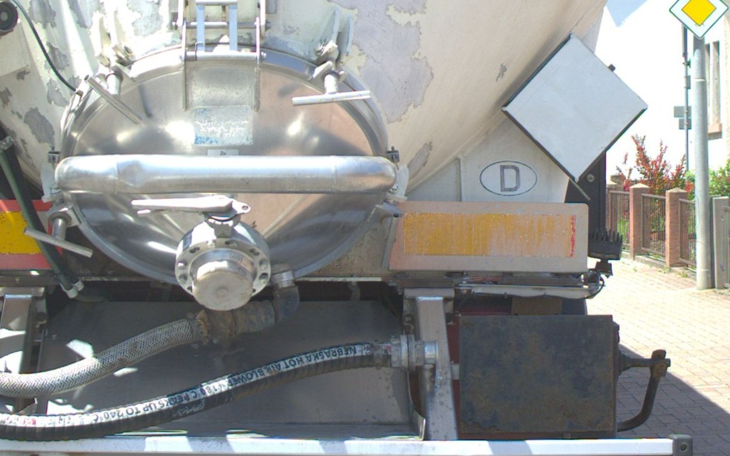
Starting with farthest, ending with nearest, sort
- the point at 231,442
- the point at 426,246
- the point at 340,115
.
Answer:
the point at 426,246 > the point at 231,442 > the point at 340,115

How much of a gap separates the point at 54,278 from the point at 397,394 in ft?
3.30

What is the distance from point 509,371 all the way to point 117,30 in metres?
1.35

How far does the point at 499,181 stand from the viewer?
231 inches

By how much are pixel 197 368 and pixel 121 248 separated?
1.26ft

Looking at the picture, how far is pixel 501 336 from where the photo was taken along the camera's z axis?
572 cm

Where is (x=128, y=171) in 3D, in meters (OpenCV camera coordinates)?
(-0.61, -0.14, 5.25)

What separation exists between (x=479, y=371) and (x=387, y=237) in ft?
1.42

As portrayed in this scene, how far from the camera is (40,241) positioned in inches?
223

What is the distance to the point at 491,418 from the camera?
17.5ft

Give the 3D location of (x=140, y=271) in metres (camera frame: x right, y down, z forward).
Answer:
(-0.62, 0.12, 5.57)

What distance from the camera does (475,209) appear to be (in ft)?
19.1

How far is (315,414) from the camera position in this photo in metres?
5.54

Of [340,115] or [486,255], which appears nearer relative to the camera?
[340,115]

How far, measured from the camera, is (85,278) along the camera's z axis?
5.66 metres

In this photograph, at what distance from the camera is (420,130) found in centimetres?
533

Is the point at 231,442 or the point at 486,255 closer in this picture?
the point at 231,442

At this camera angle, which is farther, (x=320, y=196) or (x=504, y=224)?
(x=504, y=224)

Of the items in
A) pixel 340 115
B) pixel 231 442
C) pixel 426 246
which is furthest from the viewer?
pixel 426 246

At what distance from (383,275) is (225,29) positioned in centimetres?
103

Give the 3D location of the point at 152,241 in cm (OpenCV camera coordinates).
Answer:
(-57, 4, 549)

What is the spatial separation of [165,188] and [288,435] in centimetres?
81

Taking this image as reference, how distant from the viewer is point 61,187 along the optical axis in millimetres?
5419
